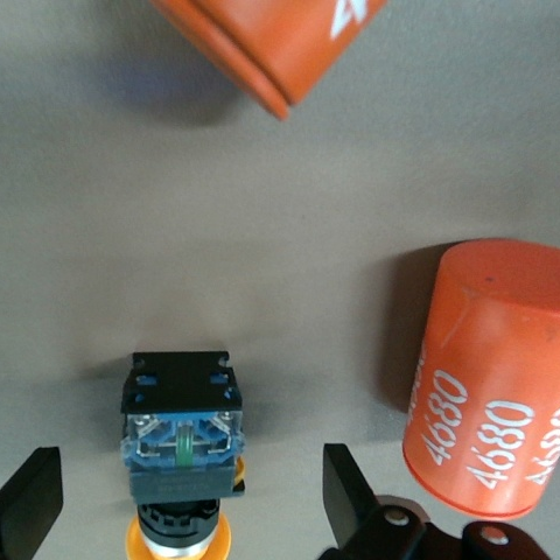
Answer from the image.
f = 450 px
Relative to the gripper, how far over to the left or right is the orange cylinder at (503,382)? right 8.7 centimetres
